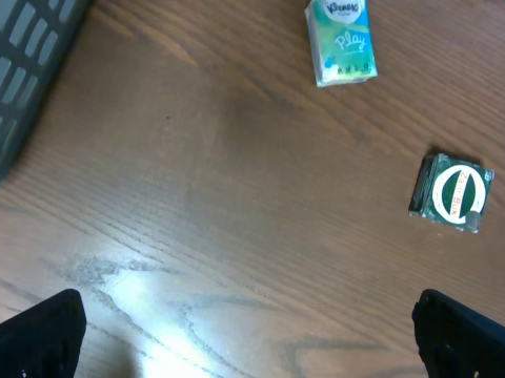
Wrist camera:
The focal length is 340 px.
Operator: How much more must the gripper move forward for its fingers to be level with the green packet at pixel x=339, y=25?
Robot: 10.1 inches
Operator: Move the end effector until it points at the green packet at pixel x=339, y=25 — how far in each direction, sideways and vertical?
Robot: Right by 3.2 inches; up by 2.8 inches
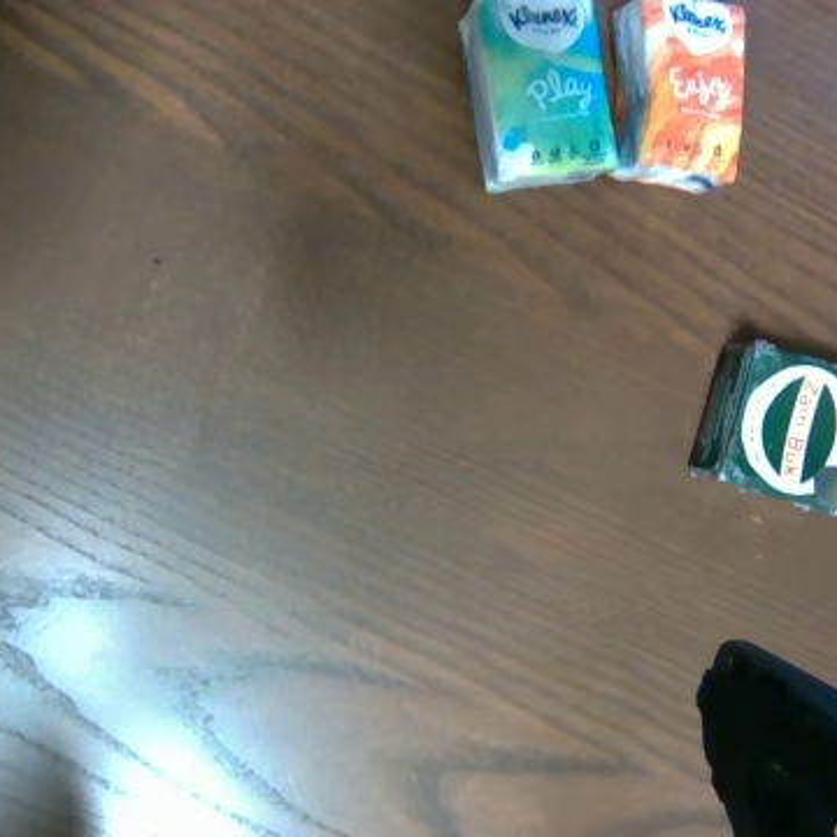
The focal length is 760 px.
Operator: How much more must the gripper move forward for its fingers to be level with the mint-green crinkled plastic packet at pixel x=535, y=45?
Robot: 10.4 inches
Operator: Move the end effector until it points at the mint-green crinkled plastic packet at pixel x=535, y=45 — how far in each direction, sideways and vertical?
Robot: Right by 3.2 inches; up by 2.9 inches
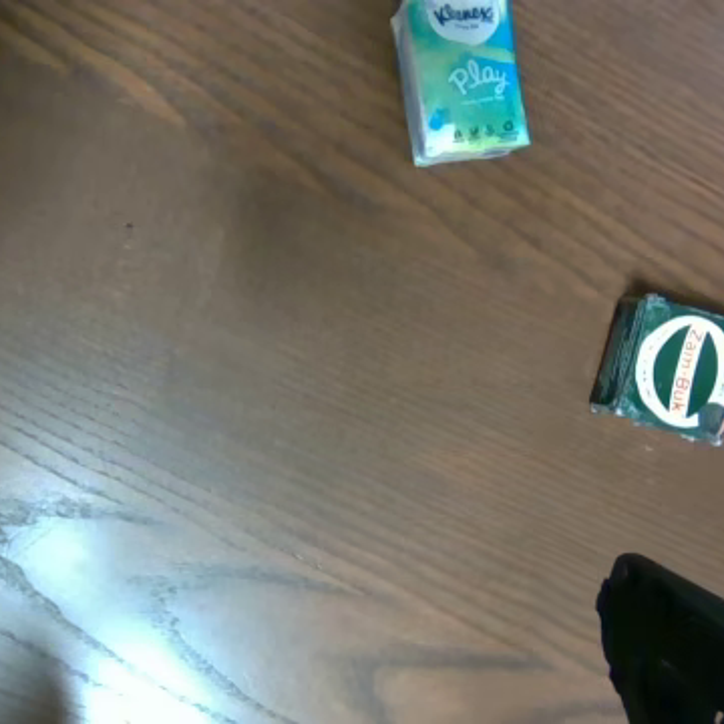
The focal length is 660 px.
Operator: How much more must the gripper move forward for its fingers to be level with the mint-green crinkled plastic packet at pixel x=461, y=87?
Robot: 10.0 inches
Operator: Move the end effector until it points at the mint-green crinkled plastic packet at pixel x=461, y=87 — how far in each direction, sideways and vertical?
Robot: Right by 3.3 inches; up by 2.1 inches
